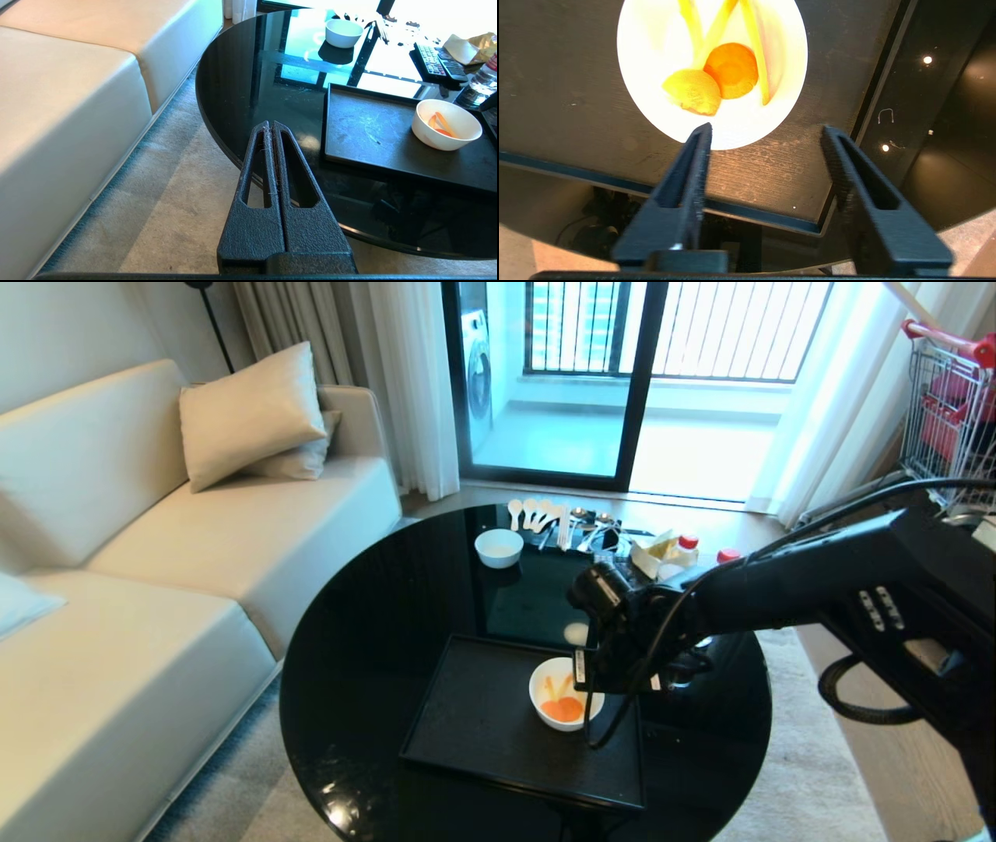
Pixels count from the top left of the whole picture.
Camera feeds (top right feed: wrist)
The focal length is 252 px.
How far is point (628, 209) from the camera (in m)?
0.270
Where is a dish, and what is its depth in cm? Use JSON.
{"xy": [654, 58], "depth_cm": 18.6}
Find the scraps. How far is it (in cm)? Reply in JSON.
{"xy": [731, 70], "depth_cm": 19.5}
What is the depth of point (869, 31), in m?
0.187
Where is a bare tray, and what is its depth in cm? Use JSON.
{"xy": [558, 78], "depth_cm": 22.6}
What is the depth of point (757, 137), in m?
0.175
